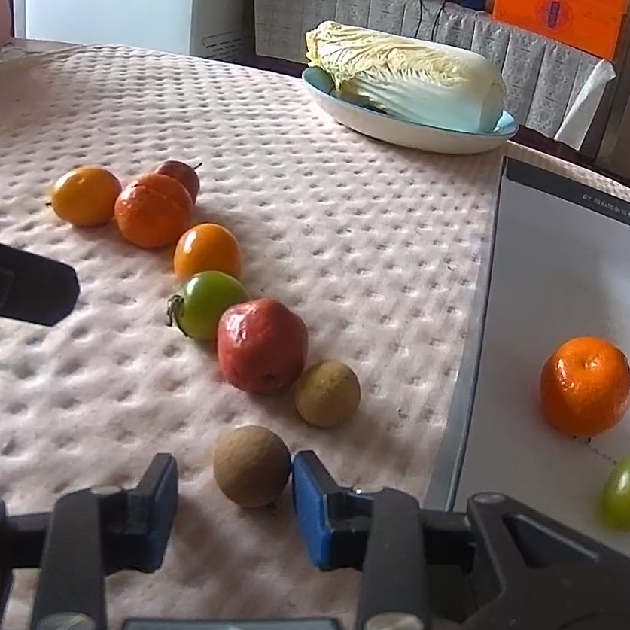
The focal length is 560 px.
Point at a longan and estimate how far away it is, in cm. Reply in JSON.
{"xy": [327, 393], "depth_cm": 18.6}
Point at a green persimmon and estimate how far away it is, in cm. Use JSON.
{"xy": [212, 305], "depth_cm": 21.7}
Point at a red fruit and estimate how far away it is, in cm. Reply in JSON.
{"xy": [263, 346], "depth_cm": 19.2}
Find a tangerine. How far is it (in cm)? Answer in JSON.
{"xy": [586, 385], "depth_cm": 17.5}
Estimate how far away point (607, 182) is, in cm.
45.6
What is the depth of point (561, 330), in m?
0.250
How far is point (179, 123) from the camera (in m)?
0.431
